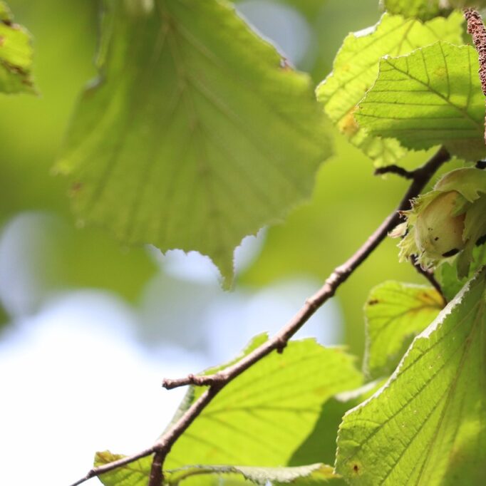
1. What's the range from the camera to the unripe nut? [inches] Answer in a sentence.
The distance from the camera to the unripe nut comes out to 11 in.
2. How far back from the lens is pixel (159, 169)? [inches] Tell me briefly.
Pixel (159, 169) has a depth from the camera of 16 in.
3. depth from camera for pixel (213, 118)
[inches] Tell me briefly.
Pixel (213, 118) lies at roughly 16 in from the camera.
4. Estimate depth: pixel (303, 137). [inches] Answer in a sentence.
The estimated depth of pixel (303, 137) from the camera is 15 in.
